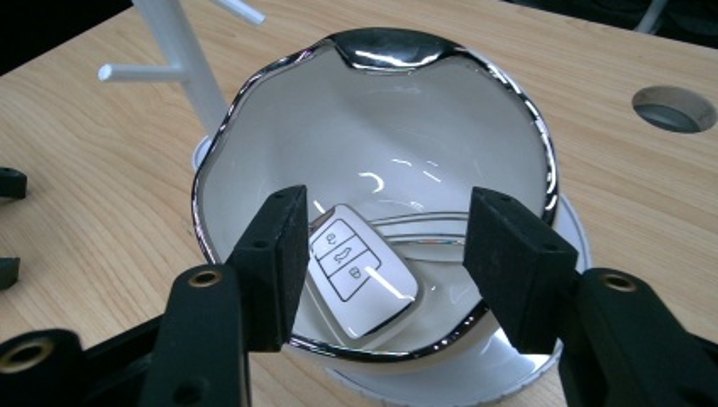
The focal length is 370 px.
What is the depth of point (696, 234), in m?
0.200
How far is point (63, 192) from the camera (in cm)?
27.2
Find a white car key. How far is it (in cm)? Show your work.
Position in the image: (363, 277)
Edge pixels: (321, 292), (388, 246)
Span in the image = sqrt((388 - 321)^2 + (292 - 246)^2) = 81 px
Physical span: about 3.4 cm
Depth = focal length * physical span / span in the image = 370 * 3.4 / 81 = 15.5 cm
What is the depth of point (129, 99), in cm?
33.2
